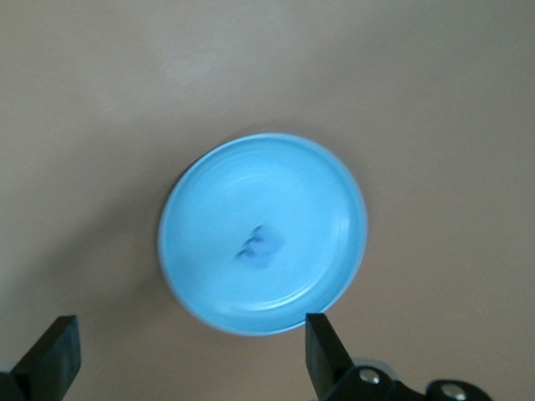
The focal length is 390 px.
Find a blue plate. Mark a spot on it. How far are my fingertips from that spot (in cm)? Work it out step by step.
Where the fingertips would meet: pixel (193, 319), depth ≈ 16.4 cm
Blue plate: pixel (264, 223), depth ≈ 38.3 cm
Ahead = object depth - fingertip depth = 38.3 - 16.4 = 21.9 cm
Right of the fingertips ≈ 5.6 cm
Down from the fingertips ≈ -1.6 cm
Total distance = √(ahead² + right² + down²) = √(21.9² + 5.6² + (-1.6)²) = 22.7 cm
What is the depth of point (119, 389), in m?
0.396
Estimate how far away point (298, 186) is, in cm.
38.0
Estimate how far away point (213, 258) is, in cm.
38.2
